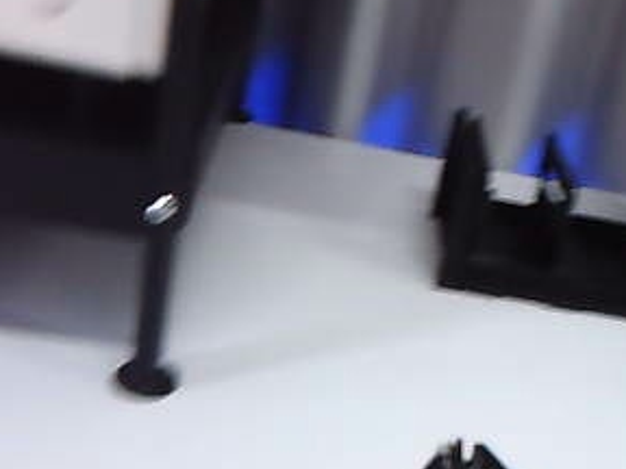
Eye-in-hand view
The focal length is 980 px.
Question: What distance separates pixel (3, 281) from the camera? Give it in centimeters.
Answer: About 54.2 cm.

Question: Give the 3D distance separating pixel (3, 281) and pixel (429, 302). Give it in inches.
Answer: About 9.2 in.

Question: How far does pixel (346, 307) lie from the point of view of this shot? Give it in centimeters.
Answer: About 57.0 cm.

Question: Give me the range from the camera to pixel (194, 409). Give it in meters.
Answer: About 0.466 m.

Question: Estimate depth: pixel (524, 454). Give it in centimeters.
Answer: About 46.8 cm.

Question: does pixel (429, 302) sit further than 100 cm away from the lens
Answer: Nope.

